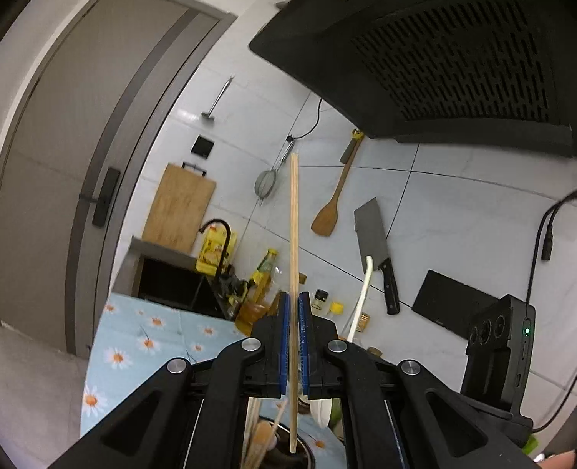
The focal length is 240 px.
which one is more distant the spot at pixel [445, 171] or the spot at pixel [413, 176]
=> The spot at pixel [413, 176].
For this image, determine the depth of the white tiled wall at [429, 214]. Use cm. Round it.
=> 45 centimetres.
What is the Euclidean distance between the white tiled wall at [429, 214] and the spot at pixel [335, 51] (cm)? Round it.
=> 40 centimetres.
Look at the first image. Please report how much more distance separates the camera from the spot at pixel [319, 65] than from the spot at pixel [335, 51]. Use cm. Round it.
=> 6 centimetres.
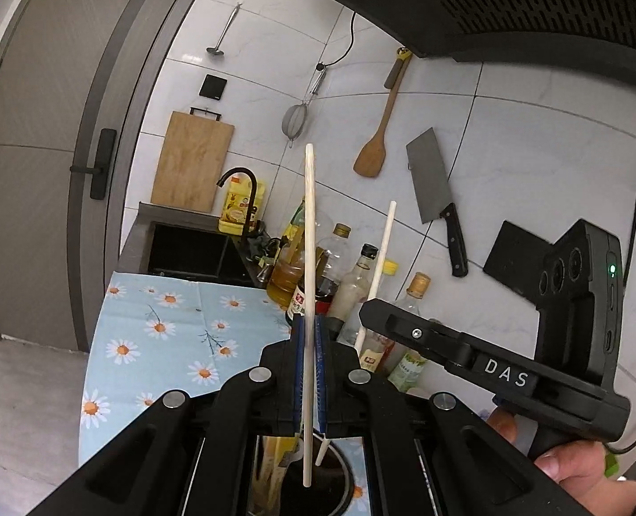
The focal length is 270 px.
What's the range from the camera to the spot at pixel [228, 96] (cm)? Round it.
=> 88 centimetres.
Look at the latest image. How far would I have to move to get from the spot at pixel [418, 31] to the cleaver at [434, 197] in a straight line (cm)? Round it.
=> 36 centimetres.
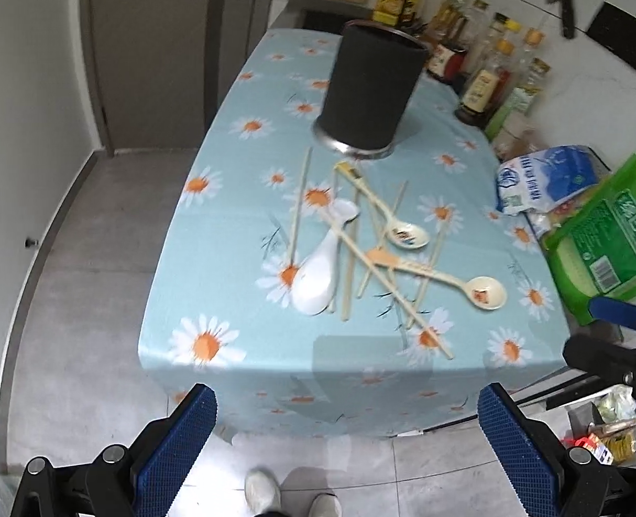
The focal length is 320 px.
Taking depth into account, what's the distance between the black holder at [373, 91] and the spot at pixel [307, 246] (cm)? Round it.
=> 20 centimetres.
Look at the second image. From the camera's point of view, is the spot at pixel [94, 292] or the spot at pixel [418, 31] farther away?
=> The spot at pixel [94, 292].
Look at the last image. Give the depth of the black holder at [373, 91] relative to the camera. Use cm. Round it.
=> 34 centimetres.
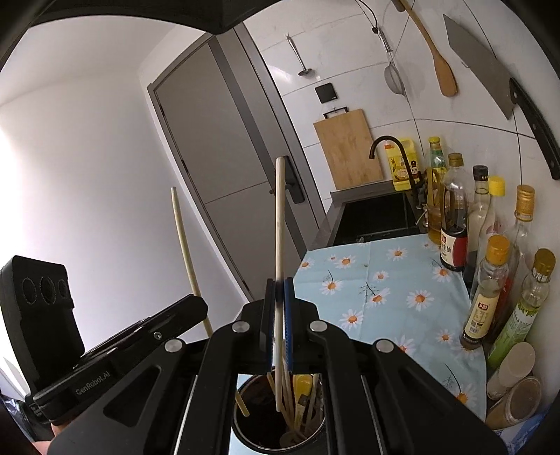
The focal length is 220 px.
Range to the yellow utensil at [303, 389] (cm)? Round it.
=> 17 centimetres.
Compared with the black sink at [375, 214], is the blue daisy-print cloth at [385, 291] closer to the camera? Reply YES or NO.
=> YES.
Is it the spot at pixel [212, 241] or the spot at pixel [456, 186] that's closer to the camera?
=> The spot at pixel [456, 186].
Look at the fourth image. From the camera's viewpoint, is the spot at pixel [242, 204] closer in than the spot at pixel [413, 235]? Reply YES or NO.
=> NO.
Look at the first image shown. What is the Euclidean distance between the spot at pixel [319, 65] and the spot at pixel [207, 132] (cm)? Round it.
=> 73 centimetres.
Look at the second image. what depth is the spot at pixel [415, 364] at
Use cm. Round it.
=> 40 centimetres.
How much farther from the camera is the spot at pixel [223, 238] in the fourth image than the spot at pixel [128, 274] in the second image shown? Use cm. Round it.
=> 110 centimetres.
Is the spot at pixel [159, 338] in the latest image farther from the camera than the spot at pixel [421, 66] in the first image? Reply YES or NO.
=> NO.
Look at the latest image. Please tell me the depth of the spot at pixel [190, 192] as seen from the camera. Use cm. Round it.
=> 153 centimetres.
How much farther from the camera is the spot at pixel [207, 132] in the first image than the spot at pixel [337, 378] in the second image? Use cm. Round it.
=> 91 centimetres.
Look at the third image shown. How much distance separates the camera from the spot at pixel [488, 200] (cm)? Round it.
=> 42 centimetres.
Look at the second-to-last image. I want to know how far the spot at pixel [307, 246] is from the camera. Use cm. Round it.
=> 31 centimetres.
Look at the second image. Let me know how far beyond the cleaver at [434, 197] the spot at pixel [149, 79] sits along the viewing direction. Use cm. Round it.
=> 25 centimetres.
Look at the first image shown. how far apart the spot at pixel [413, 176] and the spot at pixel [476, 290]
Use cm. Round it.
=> 31 centimetres.
